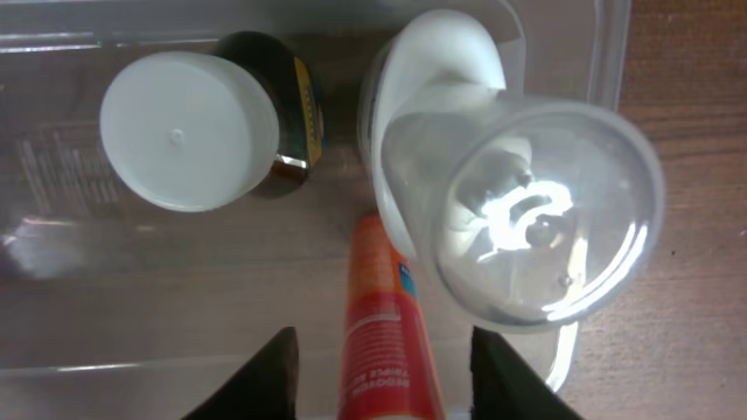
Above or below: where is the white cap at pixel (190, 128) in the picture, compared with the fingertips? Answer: In the picture, the white cap at pixel (190, 128) is above the fingertips.
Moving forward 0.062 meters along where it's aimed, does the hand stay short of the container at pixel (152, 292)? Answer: Yes.
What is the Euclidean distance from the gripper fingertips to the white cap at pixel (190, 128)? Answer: 0.065 meters away.
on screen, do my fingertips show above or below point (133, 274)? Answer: In the photo, the fingertips are below point (133, 274).
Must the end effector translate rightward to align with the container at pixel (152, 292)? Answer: No.
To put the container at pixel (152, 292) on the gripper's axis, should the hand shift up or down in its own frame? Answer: It's down.
